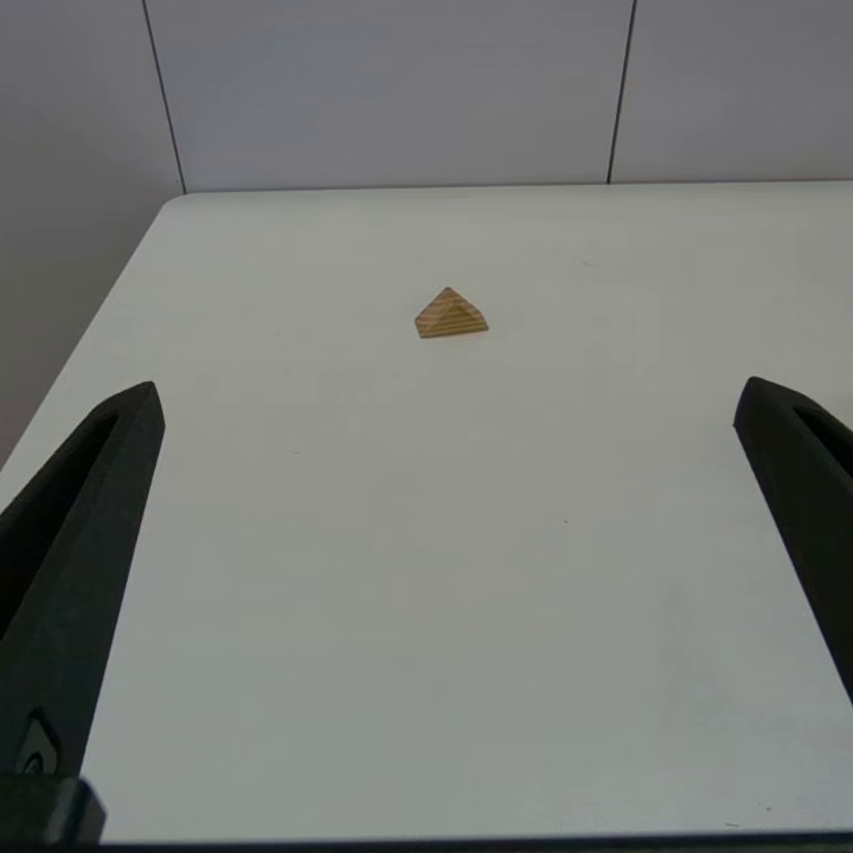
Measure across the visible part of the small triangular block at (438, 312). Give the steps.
Actual size ≈ 4.0 cm
Edge pixels: (417, 315), (475, 307)
Size in the image = √((475 - 417)² + (315 - 307)²) = 59 px
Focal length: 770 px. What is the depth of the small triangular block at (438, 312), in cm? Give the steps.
Distance from the camera = focal length × actual size / size in the image = 770 × 4.0 / 59 = 52.2 cm
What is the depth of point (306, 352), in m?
0.514
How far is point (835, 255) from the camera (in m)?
0.601
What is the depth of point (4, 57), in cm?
65.7
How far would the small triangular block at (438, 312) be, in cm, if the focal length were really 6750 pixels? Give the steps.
Distance from the camera = focal length × actual size / size in the image = 6750 × 4.0 / 59 = 457.6 cm
